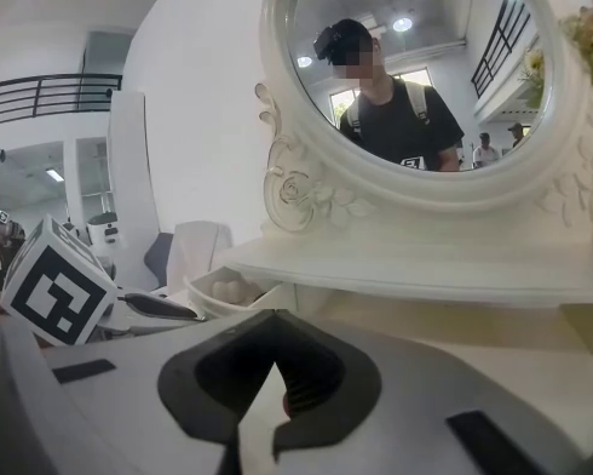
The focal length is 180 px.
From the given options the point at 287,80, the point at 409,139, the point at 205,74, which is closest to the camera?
the point at 409,139

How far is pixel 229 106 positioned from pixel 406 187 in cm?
45.9

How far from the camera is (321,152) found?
0.265 metres

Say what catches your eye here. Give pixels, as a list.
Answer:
- open drawer (225, 292)

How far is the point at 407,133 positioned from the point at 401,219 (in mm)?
121

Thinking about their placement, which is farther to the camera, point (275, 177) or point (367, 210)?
point (275, 177)

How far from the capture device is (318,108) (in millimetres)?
260

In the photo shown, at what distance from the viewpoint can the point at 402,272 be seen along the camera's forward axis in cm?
17.7

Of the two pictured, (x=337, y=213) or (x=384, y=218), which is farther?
(x=337, y=213)

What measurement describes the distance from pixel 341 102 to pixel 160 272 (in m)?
1.211

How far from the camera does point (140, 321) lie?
4.66 inches

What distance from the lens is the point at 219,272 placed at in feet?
0.936

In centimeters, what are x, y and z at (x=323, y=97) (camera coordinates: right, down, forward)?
(5.0, -23.0, 25.2)

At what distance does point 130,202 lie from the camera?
915mm

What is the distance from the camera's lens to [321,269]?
0.212 m

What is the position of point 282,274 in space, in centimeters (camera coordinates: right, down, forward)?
(-1.6, 4.4, 21.7)

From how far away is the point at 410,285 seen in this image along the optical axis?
0.153m

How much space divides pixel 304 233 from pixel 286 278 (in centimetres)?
13.8
